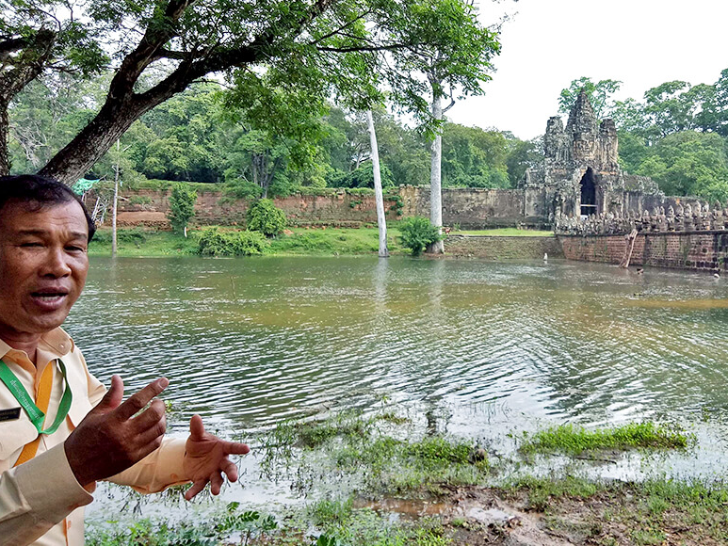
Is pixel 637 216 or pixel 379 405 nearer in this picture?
pixel 379 405

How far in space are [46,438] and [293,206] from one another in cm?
4007

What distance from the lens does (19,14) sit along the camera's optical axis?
5.76 metres

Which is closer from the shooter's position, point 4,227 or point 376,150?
point 4,227

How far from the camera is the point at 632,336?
9.29m

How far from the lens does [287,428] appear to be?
4.82 metres

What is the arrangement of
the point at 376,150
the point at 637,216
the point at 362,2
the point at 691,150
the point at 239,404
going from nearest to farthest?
the point at 239,404, the point at 362,2, the point at 637,216, the point at 376,150, the point at 691,150

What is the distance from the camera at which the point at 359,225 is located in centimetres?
4119

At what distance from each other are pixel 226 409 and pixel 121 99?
115 inches

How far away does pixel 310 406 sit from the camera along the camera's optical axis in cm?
560

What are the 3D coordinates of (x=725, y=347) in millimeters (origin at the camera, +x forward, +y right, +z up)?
(8410, 5112, -1058)

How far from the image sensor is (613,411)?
557 cm

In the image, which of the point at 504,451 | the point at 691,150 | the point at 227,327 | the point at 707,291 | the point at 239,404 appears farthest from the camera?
the point at 691,150

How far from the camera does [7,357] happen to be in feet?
4.44

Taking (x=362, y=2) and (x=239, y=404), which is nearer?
(x=239, y=404)

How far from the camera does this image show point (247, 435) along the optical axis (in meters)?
4.72

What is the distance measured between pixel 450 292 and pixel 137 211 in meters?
28.2

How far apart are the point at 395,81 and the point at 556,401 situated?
4.08 metres

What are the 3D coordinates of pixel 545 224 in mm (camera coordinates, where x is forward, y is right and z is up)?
(41928, 12805, 3417)

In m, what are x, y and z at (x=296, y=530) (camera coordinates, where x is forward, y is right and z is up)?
(3.09, -0.35, -1.34)

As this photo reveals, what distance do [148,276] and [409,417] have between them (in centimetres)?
1480

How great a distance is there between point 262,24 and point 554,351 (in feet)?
18.7

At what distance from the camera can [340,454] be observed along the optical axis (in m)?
4.29
